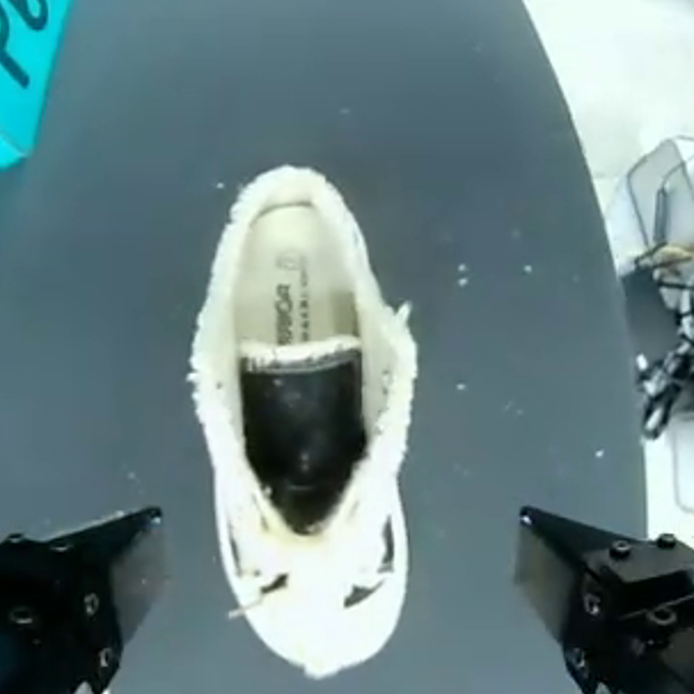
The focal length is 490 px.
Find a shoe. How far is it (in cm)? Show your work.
Pixel: (303, 349)
Edge pixels: (200, 422), (408, 422)
Apparent span = 408 − 200 = 208 px
True span ≈ 7.9 cm
Depth = focal length × true span ÷ apparent span = 490 × 7.9 ÷ 208 = 18.6 cm
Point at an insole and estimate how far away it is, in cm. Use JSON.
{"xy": [292, 301], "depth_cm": 25.0}
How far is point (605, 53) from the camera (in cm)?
110.4
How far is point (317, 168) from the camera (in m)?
0.290
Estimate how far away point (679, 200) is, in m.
0.761
